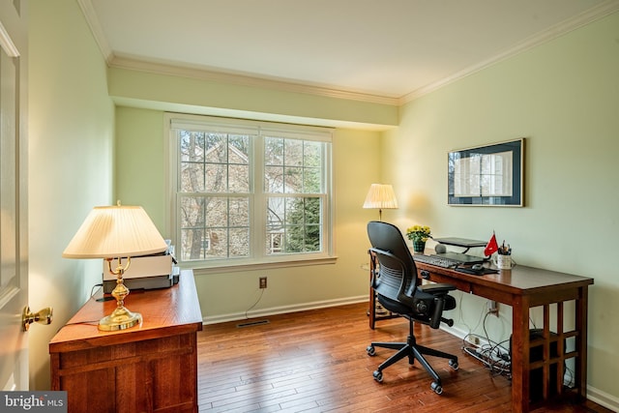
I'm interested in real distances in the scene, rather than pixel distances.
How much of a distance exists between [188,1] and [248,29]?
16.5 inches

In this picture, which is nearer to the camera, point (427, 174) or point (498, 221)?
point (498, 221)

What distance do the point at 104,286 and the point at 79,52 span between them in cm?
133

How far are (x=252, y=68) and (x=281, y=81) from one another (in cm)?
38

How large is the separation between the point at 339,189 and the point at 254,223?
109 centimetres

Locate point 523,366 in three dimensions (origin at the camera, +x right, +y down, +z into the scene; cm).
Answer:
(120, 90, 179)

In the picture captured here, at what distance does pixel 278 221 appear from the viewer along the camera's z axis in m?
3.55

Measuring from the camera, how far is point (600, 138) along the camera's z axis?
1.96 meters

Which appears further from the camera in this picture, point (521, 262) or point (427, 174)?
point (427, 174)

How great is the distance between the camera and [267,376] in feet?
7.38

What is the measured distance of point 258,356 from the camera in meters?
2.53

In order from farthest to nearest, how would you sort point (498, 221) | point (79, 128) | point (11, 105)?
point (498, 221), point (79, 128), point (11, 105)

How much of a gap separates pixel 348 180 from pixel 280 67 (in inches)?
61.0

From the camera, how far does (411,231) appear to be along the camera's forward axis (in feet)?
9.66

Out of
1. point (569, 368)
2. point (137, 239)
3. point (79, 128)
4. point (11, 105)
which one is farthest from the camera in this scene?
point (569, 368)

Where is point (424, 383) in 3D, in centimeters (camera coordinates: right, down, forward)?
(77, 120, 215)

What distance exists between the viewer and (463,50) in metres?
2.49

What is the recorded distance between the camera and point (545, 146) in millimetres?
2254

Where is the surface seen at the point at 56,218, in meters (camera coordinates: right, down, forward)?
(-1.16, 0.05, 1.46)

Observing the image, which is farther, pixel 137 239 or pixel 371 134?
pixel 371 134

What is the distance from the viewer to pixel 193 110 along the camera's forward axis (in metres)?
3.04

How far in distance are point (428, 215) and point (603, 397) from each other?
1799mm

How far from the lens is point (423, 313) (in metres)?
2.10
